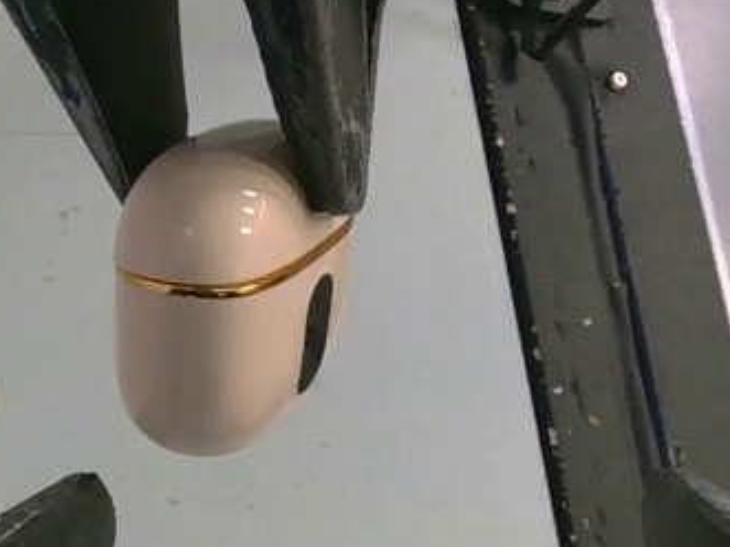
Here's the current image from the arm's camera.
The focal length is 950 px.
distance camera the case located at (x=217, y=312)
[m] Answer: 0.119m
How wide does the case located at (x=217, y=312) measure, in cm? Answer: 3.1cm
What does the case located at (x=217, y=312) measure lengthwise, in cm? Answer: 4.4cm
